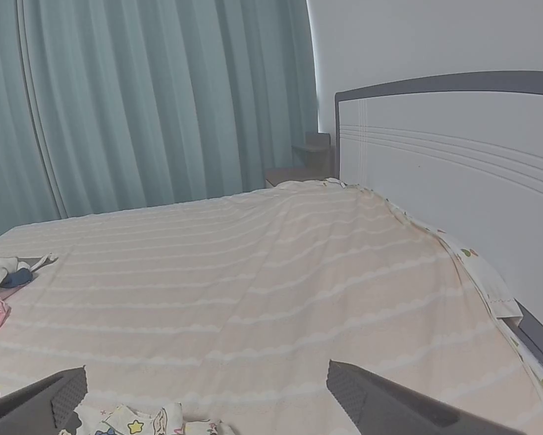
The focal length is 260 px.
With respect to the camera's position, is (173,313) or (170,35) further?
(170,35)

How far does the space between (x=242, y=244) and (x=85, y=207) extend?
1310 mm

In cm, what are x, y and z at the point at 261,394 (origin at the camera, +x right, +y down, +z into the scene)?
(-0.2, 24.6, 31.5)

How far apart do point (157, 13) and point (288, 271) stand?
1.55 m

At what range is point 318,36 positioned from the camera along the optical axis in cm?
131.5

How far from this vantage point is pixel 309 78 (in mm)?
1491

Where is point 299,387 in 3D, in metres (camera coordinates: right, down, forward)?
(0.050, 0.232, 0.320)

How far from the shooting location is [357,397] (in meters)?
0.08

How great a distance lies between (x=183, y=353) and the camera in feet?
1.27

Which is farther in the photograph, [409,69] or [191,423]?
[409,69]

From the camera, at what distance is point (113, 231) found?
93.9 cm

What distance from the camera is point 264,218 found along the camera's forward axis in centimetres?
83.9

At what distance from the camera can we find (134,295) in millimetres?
535

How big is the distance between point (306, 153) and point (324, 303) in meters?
1.23

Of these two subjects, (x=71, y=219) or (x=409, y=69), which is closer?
(x=409, y=69)

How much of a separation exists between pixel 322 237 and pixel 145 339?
44.5 centimetres

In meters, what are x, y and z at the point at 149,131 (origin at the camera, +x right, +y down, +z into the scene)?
(-0.692, -0.523, 1.364)

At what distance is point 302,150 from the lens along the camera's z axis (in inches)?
62.23

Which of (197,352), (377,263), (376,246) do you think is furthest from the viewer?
(376,246)

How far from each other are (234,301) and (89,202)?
1441 millimetres

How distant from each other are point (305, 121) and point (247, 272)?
128.0 cm

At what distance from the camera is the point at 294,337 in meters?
0.40

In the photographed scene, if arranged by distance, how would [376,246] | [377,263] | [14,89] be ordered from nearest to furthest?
[377,263]
[376,246]
[14,89]
